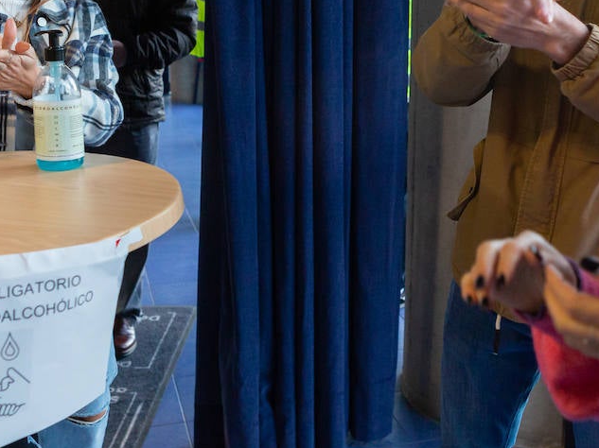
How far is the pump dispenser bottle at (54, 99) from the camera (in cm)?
150.0
